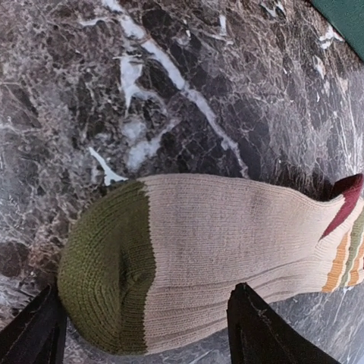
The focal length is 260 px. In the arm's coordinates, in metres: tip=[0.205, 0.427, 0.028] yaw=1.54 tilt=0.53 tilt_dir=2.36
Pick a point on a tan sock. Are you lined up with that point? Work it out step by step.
Tan sock: pixel (236, 235)
Spot straight below the gripper: (142, 308)
Offset right in the picture ≈ 0.048 m
Offset up in the picture ≈ 0.025 m
Picture right, in the arm's axes = (cos(yaw), sin(yaw)) = (cos(1.54), sin(1.54)) = (0.031, 1.000)
Picture up, in the arm's axes = (-sin(yaw), cos(yaw)) = (-1.000, 0.031)
Move = offset right * picture right + offset up * picture up = 0.048 * (0.031, 1.000) + 0.025 * (-1.000, 0.031) = (-0.024, 0.049) m
Goal = tip + move = (0.205, 0.427) + (-0.024, 0.049) = (0.181, 0.476) m
Distance to move = sqrt((-0.024)^2 + 0.049^2) = 0.055 m
Lined up (within 0.02 m)? 0.055 >= 0.02, so no
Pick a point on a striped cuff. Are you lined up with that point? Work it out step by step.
Striped cuff: pixel (357, 235)
Spot straight below the gripper: (142, 308)
Offset right in the picture ≈ 0.200 m
Offset up in the picture ≈ -0.001 m
Picture right, in the arm's axes = (cos(yaw), sin(yaw)) = (cos(1.54), sin(1.54)) = (0.031, 1.000)
Picture up, in the arm's axes = (-sin(yaw), cos(yaw)) = (-1.000, 0.031)
Move = offset right * picture right + offset up * picture up = 0.200 * (0.031, 1.000) + (-0.001) * (-1.000, 0.031) = (0.007, 0.200) m
Goal = tip + move = (0.205, 0.427) + (0.007, 0.200) = (0.212, 0.627) m
Distance to move = sqrt(0.007^2 + 0.200^2) = 0.200 m
Lined up (within 0.02 m)? 0.200 >= 0.02, so no
